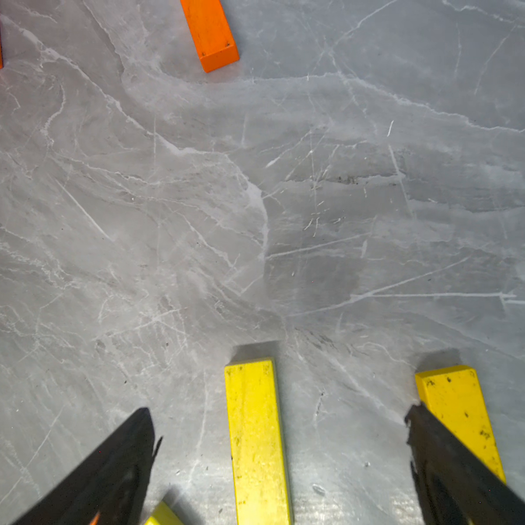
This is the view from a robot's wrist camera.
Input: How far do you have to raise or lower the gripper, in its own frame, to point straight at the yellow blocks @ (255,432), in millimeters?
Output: Shift 71 mm down.
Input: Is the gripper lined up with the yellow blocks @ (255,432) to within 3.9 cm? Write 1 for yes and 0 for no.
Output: 0
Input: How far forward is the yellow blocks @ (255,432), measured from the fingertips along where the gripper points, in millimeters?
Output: About 46 mm, forward only.
